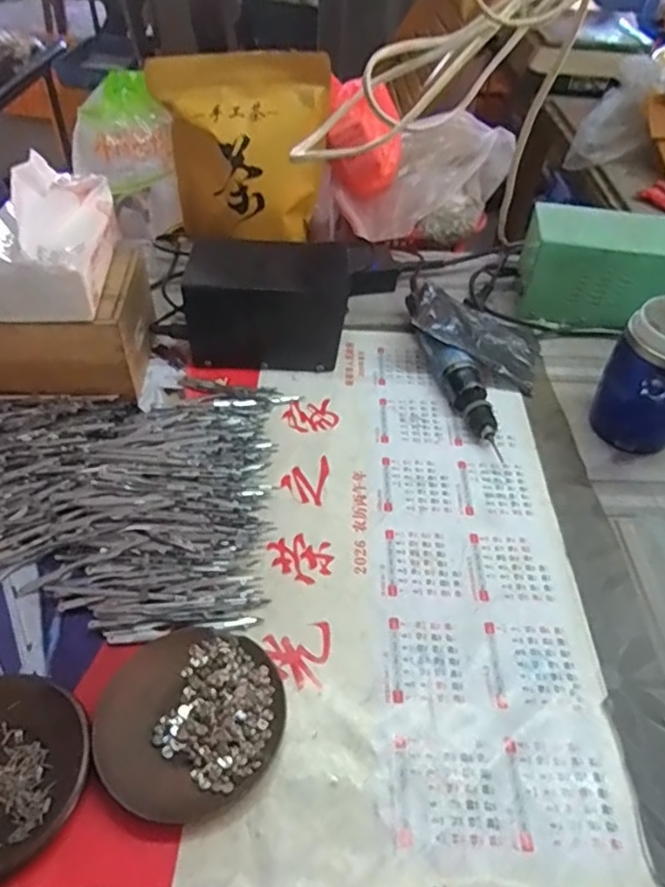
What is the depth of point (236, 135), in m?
0.725
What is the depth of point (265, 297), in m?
0.578
